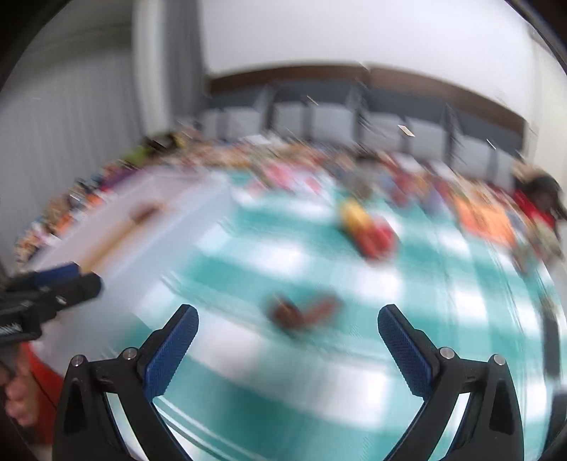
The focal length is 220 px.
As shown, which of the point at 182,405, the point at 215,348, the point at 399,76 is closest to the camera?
the point at 182,405

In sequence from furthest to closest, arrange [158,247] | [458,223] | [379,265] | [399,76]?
[399,76]
[458,223]
[379,265]
[158,247]

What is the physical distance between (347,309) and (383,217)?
0.260m

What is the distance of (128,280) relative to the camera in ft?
0.785

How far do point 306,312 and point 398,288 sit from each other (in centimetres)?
15.5

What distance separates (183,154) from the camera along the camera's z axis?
49.01 inches

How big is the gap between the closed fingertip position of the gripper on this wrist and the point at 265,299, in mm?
177

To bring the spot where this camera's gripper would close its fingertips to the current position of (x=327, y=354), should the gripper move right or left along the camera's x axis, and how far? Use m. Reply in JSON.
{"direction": "right", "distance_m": 0.047}

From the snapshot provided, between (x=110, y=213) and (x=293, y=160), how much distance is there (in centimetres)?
79.4

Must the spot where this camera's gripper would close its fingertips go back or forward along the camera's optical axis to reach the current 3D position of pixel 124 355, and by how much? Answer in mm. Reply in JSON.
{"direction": "back", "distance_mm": 72}

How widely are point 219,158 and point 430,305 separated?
1.128 meters

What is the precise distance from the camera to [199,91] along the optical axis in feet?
4.799

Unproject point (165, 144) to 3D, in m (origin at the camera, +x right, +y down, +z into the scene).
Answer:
(-0.924, -0.758, 1.351)

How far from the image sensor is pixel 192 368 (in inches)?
8.52

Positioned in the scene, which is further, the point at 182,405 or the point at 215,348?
the point at 215,348

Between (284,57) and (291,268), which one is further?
(284,57)

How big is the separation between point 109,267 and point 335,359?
30.2cm

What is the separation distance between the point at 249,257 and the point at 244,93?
4.800ft

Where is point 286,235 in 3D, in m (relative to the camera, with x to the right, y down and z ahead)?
(-0.001, -0.017, 0.411)

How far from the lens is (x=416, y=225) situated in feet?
1.401

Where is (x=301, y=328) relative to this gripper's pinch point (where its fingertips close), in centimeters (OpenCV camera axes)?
(1.7, 6.9, 13.0)

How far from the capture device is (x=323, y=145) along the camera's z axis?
46.23 inches

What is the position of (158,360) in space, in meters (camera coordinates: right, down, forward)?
(-0.048, 0.044, 0.063)

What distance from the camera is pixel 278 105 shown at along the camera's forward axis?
1.215 metres

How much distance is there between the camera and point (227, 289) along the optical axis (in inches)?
12.40

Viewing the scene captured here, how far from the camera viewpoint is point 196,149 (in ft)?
4.244
